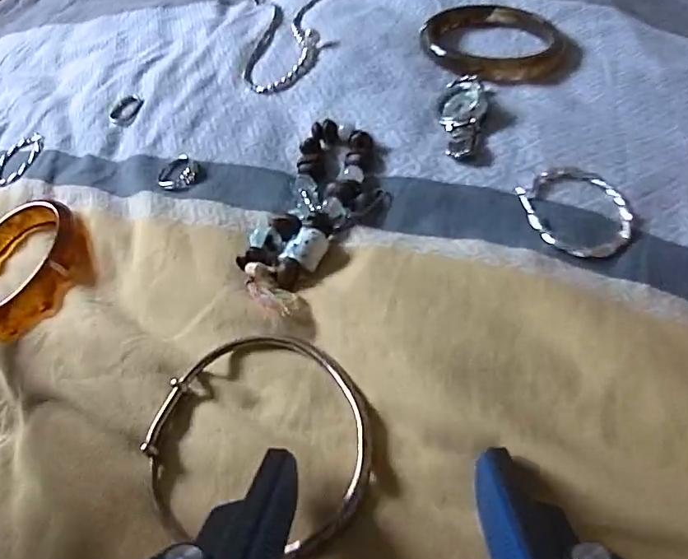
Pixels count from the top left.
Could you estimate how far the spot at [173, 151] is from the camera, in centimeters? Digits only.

22.8

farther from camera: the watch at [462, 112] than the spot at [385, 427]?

yes

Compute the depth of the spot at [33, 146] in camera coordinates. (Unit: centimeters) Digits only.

27.3

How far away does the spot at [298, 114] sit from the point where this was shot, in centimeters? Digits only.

22.6

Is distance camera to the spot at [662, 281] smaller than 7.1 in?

yes

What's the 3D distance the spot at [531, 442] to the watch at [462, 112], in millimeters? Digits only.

140

